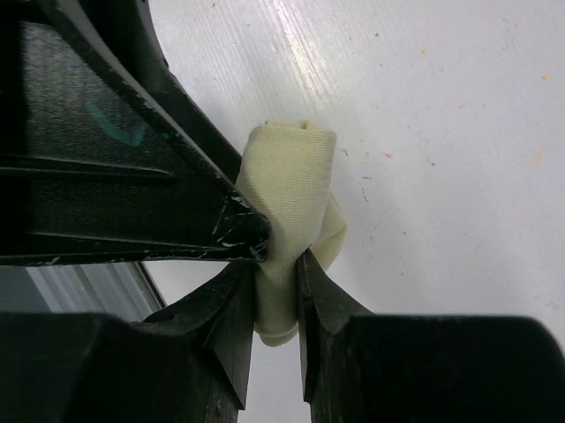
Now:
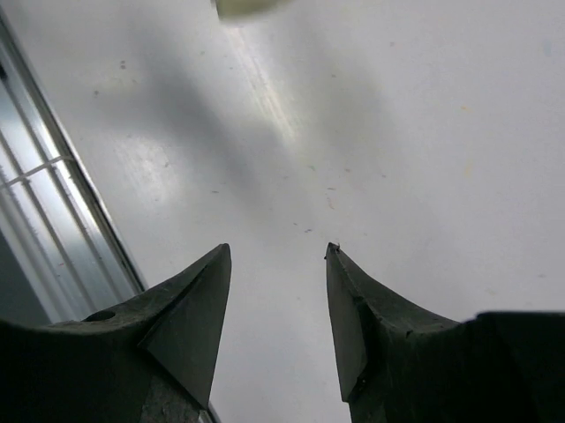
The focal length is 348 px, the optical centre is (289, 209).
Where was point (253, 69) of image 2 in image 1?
[277, 26]
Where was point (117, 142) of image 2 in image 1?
hidden
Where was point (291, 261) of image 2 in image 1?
hidden
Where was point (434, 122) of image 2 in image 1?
[503, 95]
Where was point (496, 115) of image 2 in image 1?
out of view
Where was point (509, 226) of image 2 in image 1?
out of view
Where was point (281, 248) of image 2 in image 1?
hidden
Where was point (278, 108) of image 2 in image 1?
[306, 77]
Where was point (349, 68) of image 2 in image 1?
[397, 24]
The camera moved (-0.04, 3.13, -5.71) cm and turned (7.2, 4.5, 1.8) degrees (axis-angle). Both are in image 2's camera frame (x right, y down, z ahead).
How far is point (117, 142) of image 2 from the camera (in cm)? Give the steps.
Same point in image 1: hidden, so can't triangulate
Depth by eye: about 36.3 cm
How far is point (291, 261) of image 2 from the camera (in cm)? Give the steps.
Same point in image 1: hidden, so can't triangulate
Depth by eye: about 37.9 cm
